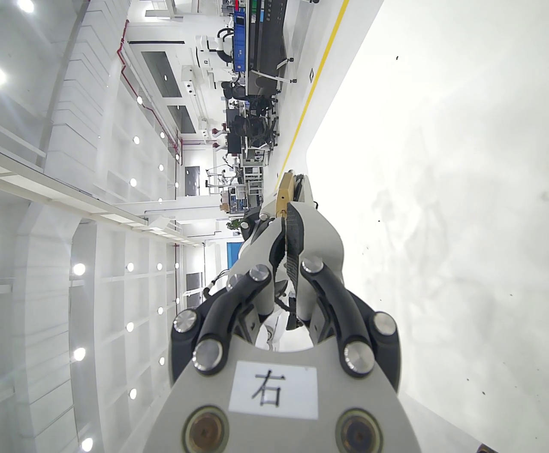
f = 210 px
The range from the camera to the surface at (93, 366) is 115.1 in.
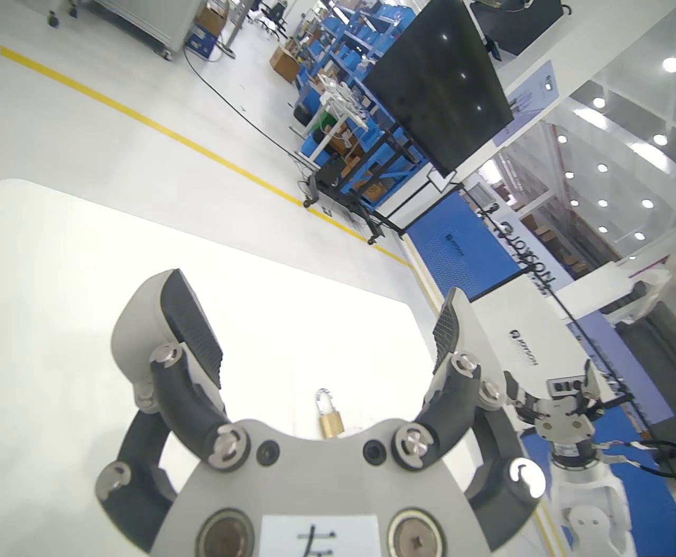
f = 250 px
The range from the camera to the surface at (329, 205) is 109.6 in.
